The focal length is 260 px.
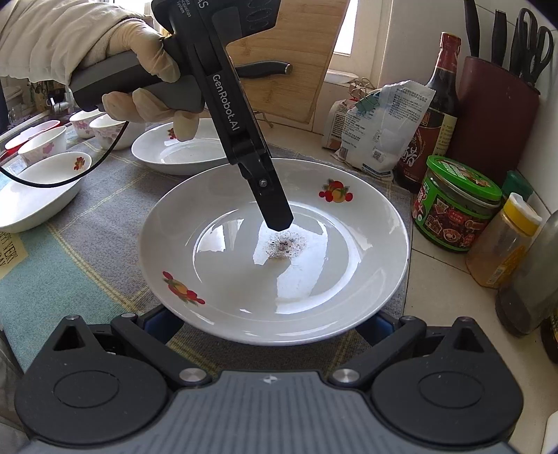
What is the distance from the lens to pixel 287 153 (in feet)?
1.245

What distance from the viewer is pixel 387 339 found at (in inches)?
2.78

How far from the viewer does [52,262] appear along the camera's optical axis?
0.187 m

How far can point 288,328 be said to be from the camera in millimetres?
115

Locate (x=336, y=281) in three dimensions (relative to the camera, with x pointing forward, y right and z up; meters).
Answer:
(0.148, 0.039, -0.025)

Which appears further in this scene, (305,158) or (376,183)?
(305,158)

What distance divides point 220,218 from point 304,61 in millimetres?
306

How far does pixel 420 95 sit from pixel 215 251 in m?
0.311

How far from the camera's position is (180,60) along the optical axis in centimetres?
14.3

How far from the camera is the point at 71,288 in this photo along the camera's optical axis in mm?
171

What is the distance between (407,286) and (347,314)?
0.127 metres

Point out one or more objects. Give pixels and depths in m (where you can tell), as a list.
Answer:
- green jar (457, 203): 0.213 m
- knife block (495, 115)
- white dish (42, 196)

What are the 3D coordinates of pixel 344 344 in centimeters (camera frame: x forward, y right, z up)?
(16.2, 5.1, -7.2)

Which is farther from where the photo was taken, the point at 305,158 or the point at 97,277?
the point at 305,158

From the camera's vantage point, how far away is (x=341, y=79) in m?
0.392

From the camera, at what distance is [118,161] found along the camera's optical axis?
339mm

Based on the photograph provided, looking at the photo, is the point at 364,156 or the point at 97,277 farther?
the point at 364,156

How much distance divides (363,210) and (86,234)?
0.262 metres
